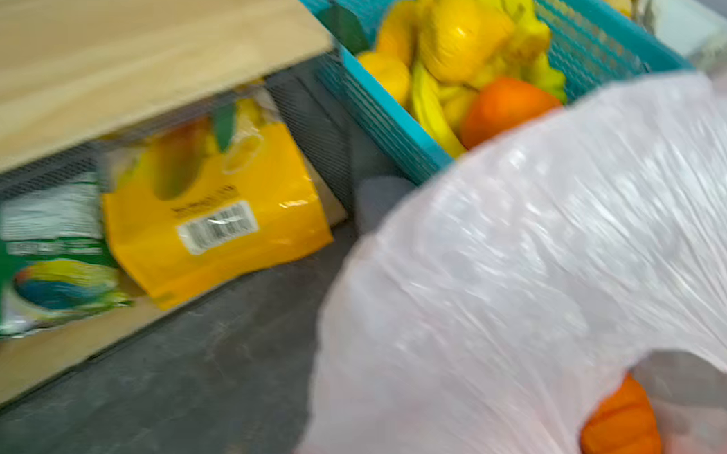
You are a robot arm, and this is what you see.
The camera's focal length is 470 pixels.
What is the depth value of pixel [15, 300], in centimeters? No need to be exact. About 32 cm.
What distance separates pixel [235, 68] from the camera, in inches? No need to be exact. About 11 in.
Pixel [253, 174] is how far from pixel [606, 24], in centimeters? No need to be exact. About 35 cm.
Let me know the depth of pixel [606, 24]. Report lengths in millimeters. About 429 mm.
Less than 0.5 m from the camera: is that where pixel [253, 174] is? Yes.
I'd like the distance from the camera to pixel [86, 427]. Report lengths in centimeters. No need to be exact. About 34 cm.
